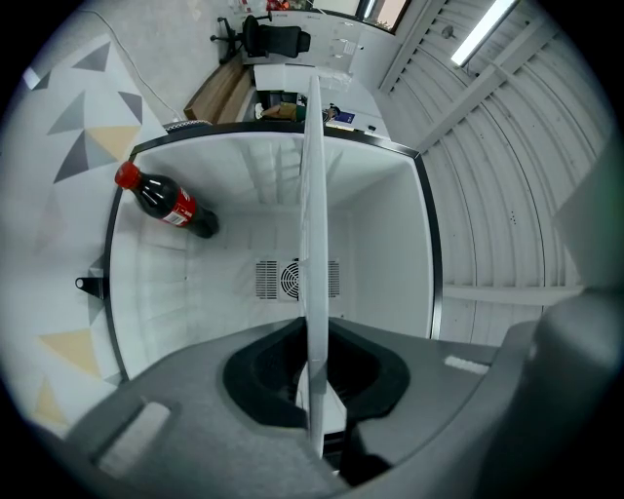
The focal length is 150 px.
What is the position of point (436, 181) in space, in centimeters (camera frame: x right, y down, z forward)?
(169.2, -86.6, 152.5)

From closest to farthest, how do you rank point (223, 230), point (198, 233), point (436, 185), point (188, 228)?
1. point (188, 228)
2. point (198, 233)
3. point (223, 230)
4. point (436, 185)

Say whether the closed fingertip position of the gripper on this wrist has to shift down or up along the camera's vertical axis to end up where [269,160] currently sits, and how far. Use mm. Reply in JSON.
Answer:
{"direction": "up", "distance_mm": 175}

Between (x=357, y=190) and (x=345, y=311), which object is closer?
(x=357, y=190)

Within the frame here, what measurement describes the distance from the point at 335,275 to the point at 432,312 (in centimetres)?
22.3

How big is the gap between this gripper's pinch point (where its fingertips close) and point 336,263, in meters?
0.25

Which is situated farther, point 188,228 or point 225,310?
point 225,310

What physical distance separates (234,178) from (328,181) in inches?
6.32

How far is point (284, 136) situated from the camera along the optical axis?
0.15 m

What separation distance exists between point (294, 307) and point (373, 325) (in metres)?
0.17

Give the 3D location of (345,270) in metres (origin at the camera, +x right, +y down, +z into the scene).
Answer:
(0.087, 0.061, 0.354)

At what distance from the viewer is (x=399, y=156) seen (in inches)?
6.87

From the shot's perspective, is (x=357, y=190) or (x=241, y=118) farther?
(x=241, y=118)

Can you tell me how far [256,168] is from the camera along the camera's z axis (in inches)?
7.89

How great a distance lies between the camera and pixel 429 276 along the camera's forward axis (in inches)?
6.19

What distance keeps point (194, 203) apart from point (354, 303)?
0.40 meters

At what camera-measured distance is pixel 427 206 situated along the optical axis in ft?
0.56

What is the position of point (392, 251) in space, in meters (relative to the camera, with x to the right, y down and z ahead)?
(0.134, 0.010, 0.221)

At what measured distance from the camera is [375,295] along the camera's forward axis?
258mm

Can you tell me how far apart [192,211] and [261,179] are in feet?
0.43

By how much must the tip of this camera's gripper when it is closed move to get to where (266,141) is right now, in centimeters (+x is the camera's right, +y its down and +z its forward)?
(-6.2, -18.1, 4.4)

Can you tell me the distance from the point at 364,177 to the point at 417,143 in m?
2.40

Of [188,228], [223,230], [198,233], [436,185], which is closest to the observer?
[188,228]

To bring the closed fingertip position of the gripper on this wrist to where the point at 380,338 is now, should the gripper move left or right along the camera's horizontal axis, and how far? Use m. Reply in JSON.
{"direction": "right", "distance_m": 0.029}

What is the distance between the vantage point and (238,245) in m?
0.33

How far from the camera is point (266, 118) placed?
2.27 metres

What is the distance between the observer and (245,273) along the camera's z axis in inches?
12.62
